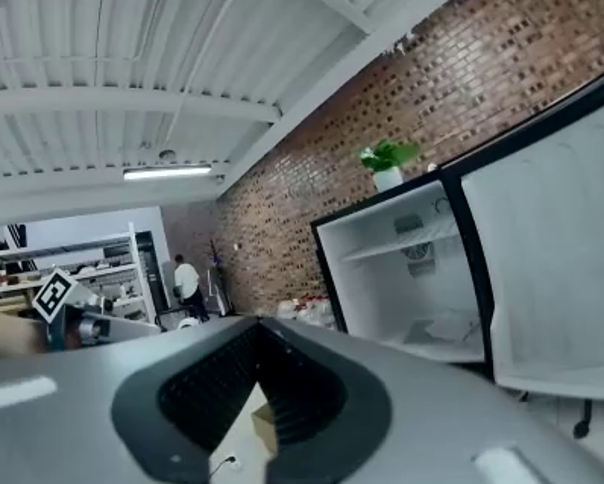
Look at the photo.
depth from camera for the spot at pixel (439, 81)
Options: 1553 millimeters | 424 millimeters | 811 millimeters | 2974 millimeters
1553 millimeters
Does the camera see the spot at pixel (110, 293) from a shorter distance than the spot at pixel (176, 49)?
Options: Yes | No
No
What is the depth value of the spot at pixel (191, 15)?
Options: 1960 millimeters | 1027 millimeters
1027 millimeters
Compared to the spot at pixel (313, 340), how much farther from the lens is the spot at pixel (100, 76)?
Options: 1043 millimeters | 589 millimeters
1043 millimeters
distance camera the spot at pixel (407, 358)
Options: 36 millimeters | 336 millimeters | 160 millimeters | 76 millimeters
76 millimeters
